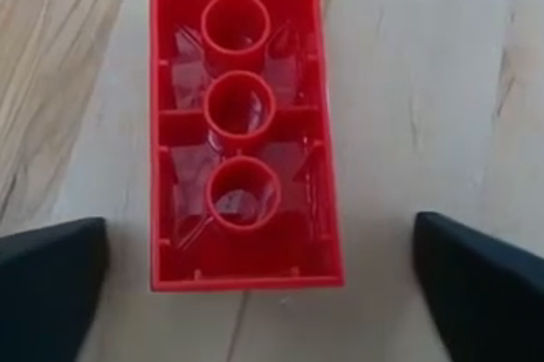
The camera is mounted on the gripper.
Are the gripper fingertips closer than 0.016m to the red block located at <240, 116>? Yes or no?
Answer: no
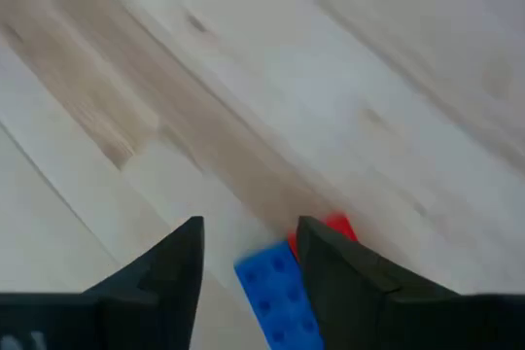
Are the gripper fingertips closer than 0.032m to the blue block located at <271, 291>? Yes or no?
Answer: no
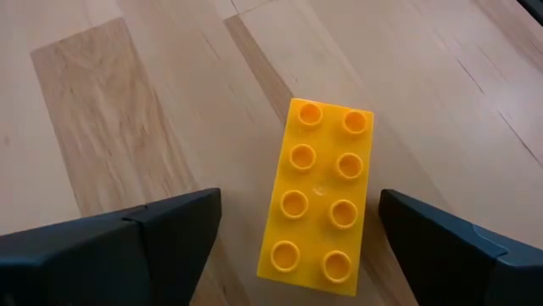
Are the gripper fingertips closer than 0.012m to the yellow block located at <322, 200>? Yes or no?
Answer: no
